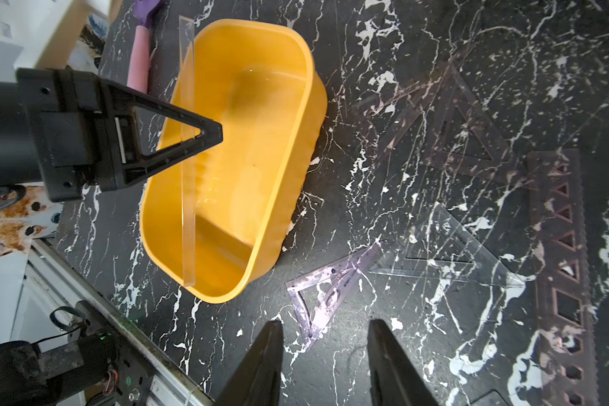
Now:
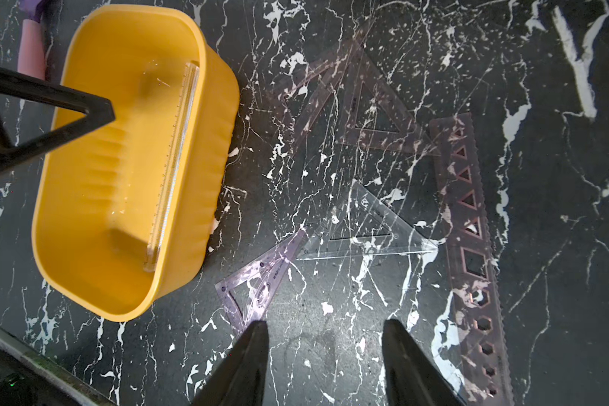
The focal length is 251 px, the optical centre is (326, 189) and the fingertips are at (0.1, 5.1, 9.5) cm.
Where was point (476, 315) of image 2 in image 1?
[565, 362]
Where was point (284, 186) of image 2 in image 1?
[362, 199]
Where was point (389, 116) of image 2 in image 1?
[481, 143]
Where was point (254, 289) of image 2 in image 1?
[324, 293]
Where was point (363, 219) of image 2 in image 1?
[443, 243]
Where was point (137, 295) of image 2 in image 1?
[221, 281]
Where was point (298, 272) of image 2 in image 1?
[369, 284]
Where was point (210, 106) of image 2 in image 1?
[308, 119]
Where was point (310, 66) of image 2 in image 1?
[400, 86]
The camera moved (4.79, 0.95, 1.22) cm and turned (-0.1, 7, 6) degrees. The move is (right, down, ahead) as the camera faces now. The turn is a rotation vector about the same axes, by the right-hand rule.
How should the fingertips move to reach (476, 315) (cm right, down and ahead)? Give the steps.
Same point in image 1: (565, 362)
Lens distortion: small
Corrected for the turn = (565, 362) rotated by (0.1, -7, -6) degrees = (527, 322)
Disparity in x = 527 - 476 = 51 px
Pixels from centre = 527 - 326 = 201 px
Depth = (focal length * move right - pixels from centre * move ahead) / disparity = (251 * 4.79 - 201 * 1.22) / 51 = (1202.29 - 245.22) / 51 = 957.07 / 51 = 18.8 cm
Right of the camera: about 11.4 cm
Down from the camera: about 8.8 cm
From the fingertips = (right, down, depth) - fingertips = (11.4, 8.8, 18.8) - (0.1, 5.1, 9.5) = (11.3, 3.7, 9.3) cm
Is that point where the fingertips would close? no
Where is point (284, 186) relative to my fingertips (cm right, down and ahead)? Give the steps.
Same point in image 1: (362, 199)
Lens distortion: small
Corrected for the turn = (362, 199) rotated by (0.1, -7, -6) degrees = (332, 196)
Disparity in x = 332 - 284 = 48 px
Pixels from centre = 332 - 326 = 6 px
Depth = (focal length * move right - pixels from centre * move ahead) / disparity = (251 * 4.79 - 6 * 1.22) / 48 = (1202.29 - 7.32) / 48 = 1194.97 / 48 = 24.9 cm
Right of the camera = (x - centre x) * depth / focal length = (284 - 326) * 24.9 / 251 = -4.2 cm
Down from the camera = (y - centre y) * depth / focal length = (186 - 189) * 24.9 / 251 = -0.3 cm
From the fingertips = (right, down, depth) - fingertips = (-4.2, -0.3, 24.9) - (0.1, 5.1, 9.5) = (-4.3, -5.4, 15.4) cm
Is that point where the fingertips would close? no
